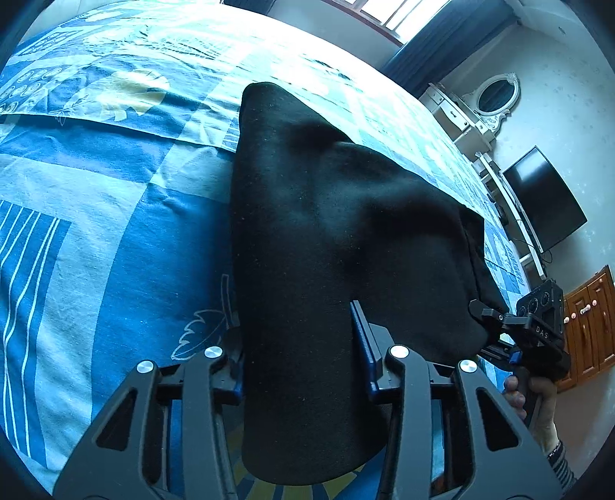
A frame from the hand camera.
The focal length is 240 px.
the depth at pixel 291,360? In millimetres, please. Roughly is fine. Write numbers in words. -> seventy-nine millimetres
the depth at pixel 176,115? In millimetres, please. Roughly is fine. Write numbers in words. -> one hundred fifty-five millimetres
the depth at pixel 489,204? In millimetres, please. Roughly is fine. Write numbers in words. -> seven hundred fifty-six millimetres
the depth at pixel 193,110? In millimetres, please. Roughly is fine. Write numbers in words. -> one hundred sixty-eight millimetres
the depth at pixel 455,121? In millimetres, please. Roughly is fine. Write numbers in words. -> one thousand eight hundred twenty-one millimetres
